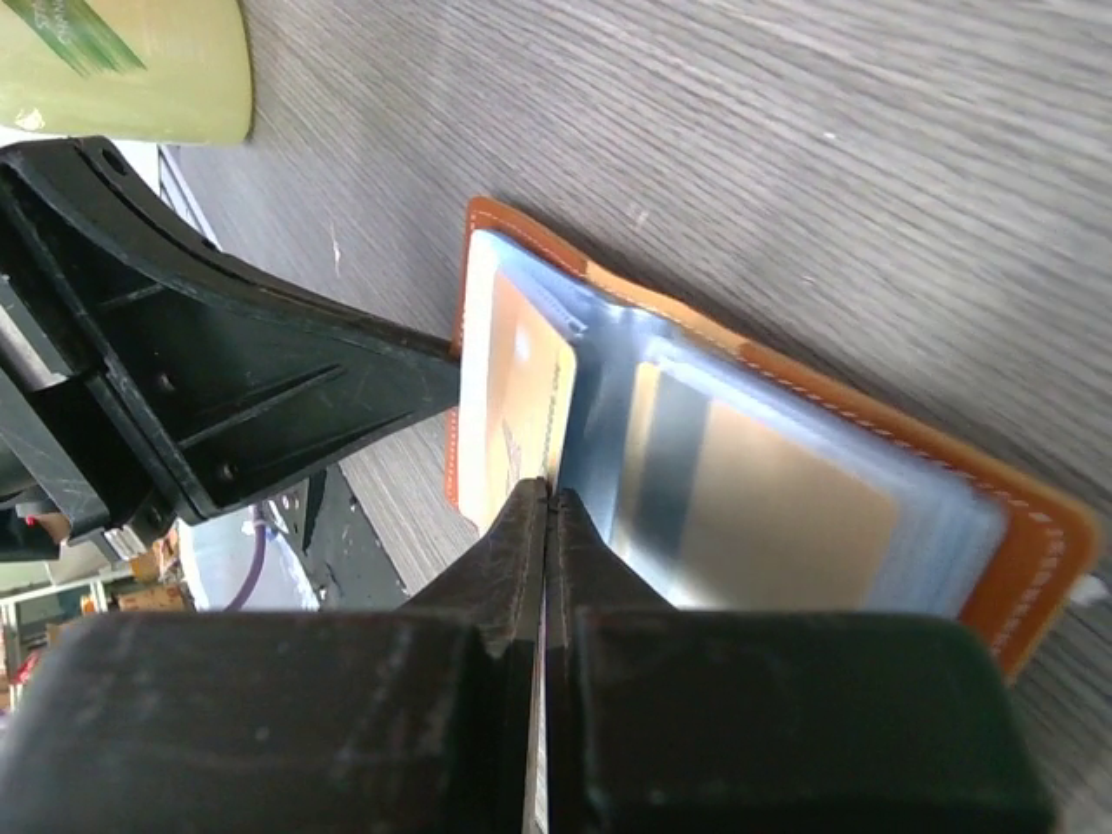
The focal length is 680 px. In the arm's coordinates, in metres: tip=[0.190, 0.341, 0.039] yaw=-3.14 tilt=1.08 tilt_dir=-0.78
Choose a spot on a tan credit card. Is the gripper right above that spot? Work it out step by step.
Tan credit card: pixel (530, 374)
Spot straight below the gripper: (628, 479)
Error right in the picture ≈ -0.015 m
Error up in the picture ≈ 0.025 m
Picture right, in the arm's axes = (cos(yaw), sin(yaw)) = (cos(-3.14), sin(-3.14)) = (-1.000, -0.002)
Picture up, in the arm's axes = (-sin(yaw), cos(yaw)) = (0.002, -1.000)
Move = error right · picture right + error up · picture up = -0.015 · (-1.000, -0.002) + 0.025 · (0.002, -1.000) = (0.015, -0.025) m
New position = tip + move = (0.190, 0.341) + (0.015, -0.025) = (0.205, 0.316) m
Length of the move = √(0.015² + (-0.025)²) = 0.029 m
Lined up (within 0.02 m)? 0.029 ≥ 0.02, so no
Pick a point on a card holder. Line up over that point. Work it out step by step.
Card holder: pixel (1048, 548)
Spot straight below the gripper: (628, 479)
Error right in the picture ≈ 0.087 m
Error up in the picture ≈ 0.013 m (measured in the arm's xy plane; from this camera angle, the point appears below the landing spot)
Picture right, in the arm's axes = (cos(yaw), sin(yaw)) = (cos(-3.14), sin(-3.14)) = (-1.000, -0.002)
Picture up, in the arm's axes = (-sin(yaw), cos(yaw)) = (0.002, -1.000)
Move = error right · picture right + error up · picture up = 0.087 · (-1.000, -0.002) + 0.013 · (0.002, -1.000) = (-0.087, -0.013) m
New position = tip + move = (0.190, 0.341) + (-0.087, -0.013) = (0.103, 0.328) m
Length of the move = √((-0.087)² + (-0.013)²) = 0.088 m
Lined up to begin with (within 0.02 m)? 0.088 ≥ 0.02, so no
